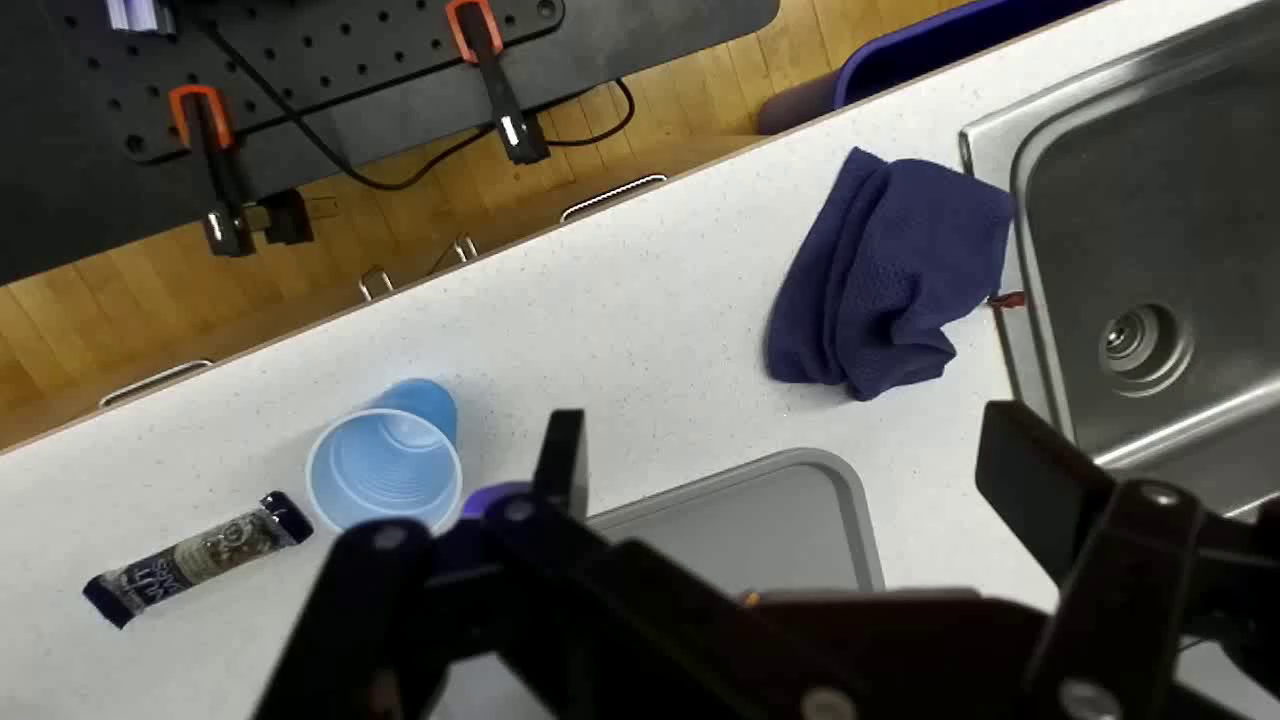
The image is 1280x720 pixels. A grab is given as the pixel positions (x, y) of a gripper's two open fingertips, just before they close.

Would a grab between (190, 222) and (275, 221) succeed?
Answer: Yes

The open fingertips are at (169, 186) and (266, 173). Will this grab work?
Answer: Yes

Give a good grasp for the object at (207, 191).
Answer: [[186, 175], [246, 168]]

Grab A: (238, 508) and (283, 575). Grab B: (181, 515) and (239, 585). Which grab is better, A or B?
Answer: B

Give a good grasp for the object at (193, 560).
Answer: [[176, 529], [218, 583]]

